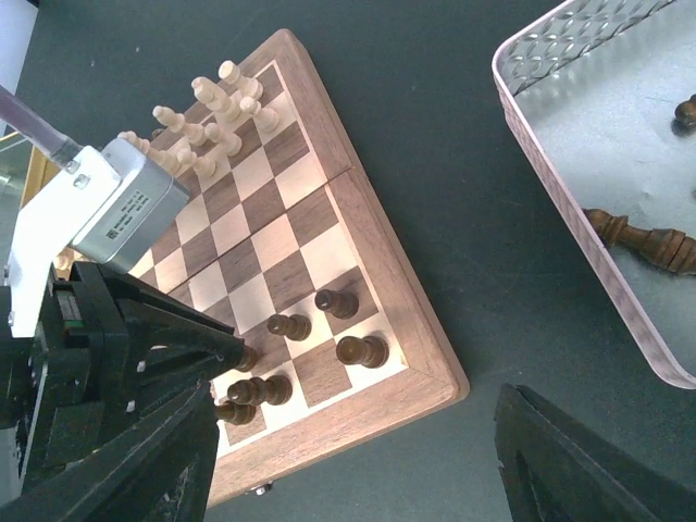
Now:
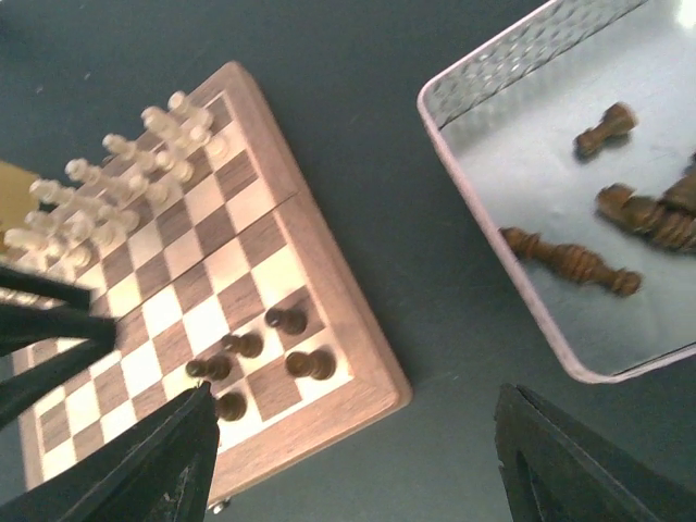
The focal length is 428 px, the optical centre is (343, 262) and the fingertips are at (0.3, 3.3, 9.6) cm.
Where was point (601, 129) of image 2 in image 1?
out of view
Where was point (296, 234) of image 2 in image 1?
[348, 211]
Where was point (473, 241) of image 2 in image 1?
[544, 224]
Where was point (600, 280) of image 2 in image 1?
out of view
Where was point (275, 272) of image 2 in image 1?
[326, 251]
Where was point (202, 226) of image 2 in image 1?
[250, 201]
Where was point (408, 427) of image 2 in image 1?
[464, 423]
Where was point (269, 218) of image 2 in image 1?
[320, 193]
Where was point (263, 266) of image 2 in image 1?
[313, 245]
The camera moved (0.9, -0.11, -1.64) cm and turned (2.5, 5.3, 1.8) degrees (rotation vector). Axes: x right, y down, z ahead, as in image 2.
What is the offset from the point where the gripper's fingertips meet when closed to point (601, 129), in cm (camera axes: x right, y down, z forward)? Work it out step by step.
Same point in image 1: out of view, so can't triangulate
Depth ≈ 22.1 cm
Right of the camera ≈ 13.5 cm
Down from the camera ≈ -7.0 cm
Offset = (right, down, depth) − fingertips = (13.5, -7.0, 22.1) − (0.3, 3.3, 9.6) = (13.2, -10.3, 12.5) cm
Is that point where the fingertips would close? no
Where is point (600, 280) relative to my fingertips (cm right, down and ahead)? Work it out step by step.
Same point in image 1: out of view, so can't triangulate
Depth ≈ 20.5 cm
Right of the camera ≈ 12.5 cm
Down from the camera ≈ 0.9 cm
Offset = (right, down, depth) − fingertips = (12.5, 0.9, 20.5) − (0.3, 3.3, 9.6) = (12.2, -2.4, 10.9) cm
Is that point where the fingertips would close? no
